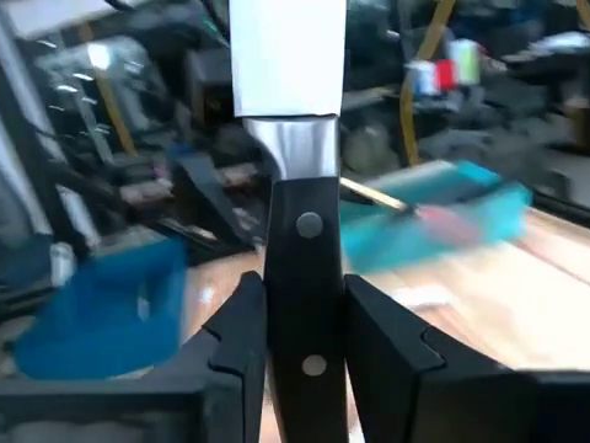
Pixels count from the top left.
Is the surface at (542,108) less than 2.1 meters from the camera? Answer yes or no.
no
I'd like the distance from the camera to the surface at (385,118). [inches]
145.7 inches
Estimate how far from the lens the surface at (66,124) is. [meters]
3.387 meters
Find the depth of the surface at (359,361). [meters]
0.084 meters
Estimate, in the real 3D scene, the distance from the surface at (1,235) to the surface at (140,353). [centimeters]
236.6 centimeters
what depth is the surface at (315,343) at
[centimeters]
9.3 centimeters
